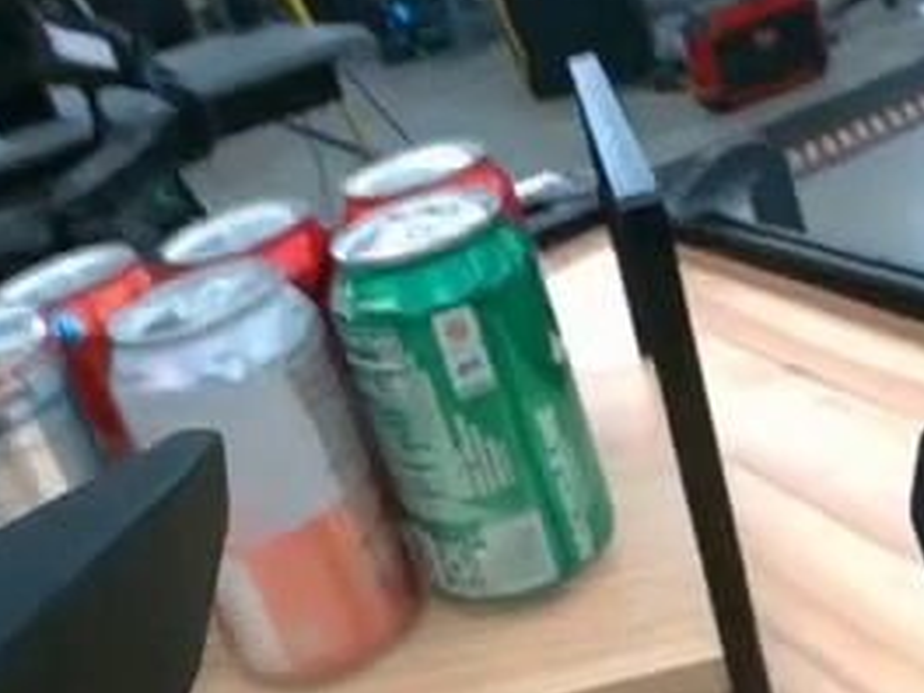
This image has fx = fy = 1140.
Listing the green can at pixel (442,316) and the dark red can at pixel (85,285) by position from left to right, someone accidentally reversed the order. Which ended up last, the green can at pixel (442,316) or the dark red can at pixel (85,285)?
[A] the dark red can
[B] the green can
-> [A] the dark red can
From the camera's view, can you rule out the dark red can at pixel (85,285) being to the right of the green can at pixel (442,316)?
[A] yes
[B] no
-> [A] yes
